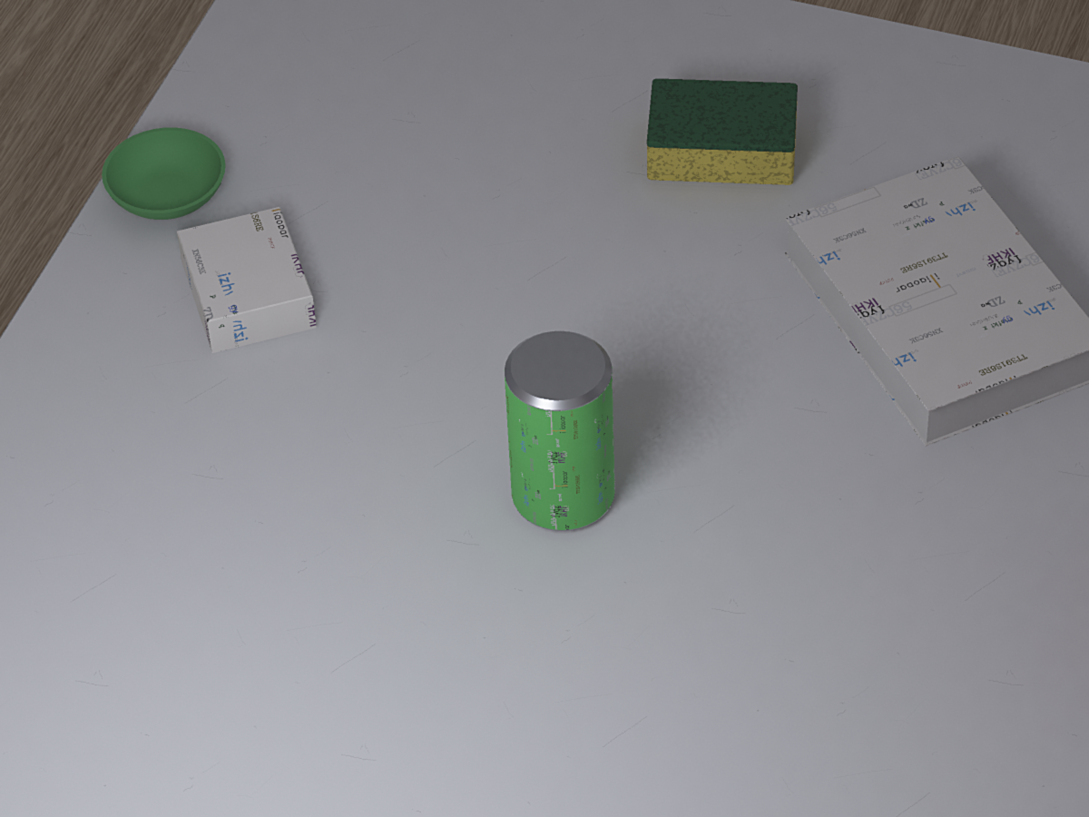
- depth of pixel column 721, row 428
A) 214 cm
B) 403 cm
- A)
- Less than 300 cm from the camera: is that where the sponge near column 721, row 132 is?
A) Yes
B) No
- A)
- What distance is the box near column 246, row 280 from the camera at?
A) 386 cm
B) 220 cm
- B)
